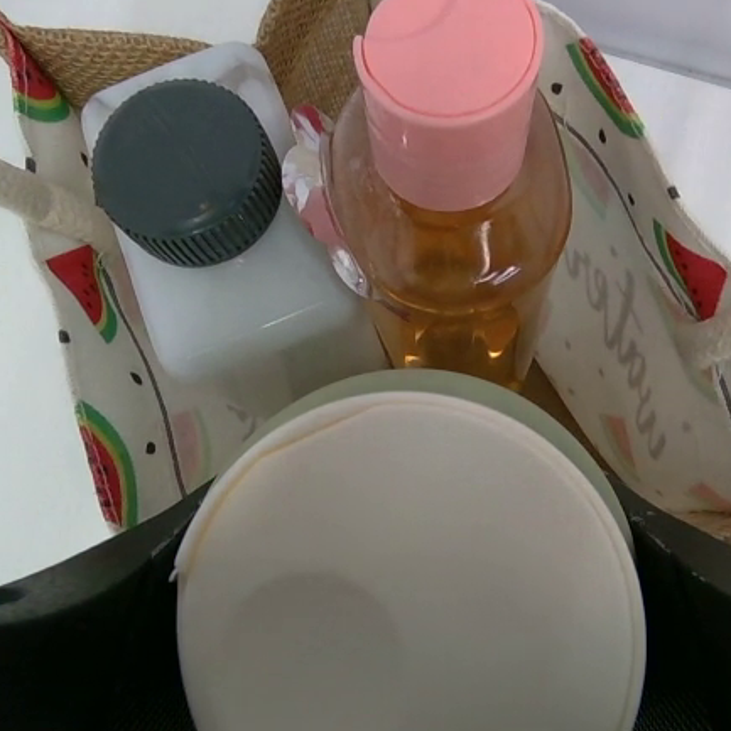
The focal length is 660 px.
So which is further, the cream bottle or the dark cap located at (206, 238)?
Answer:
dark cap
Report the point-to-point distance between the cream bottle located at (409, 595) and the pink cap located at (451, 188). (Unit: m)
Answer:
0.067
What depth does the camera see the pink cap located at (451, 188) at? (Unit: m)
Answer:
0.110
Confirm or deny: the dark cap located at (206, 238) is wider than 0.02 meters. Return a boolean.
Answer:
true
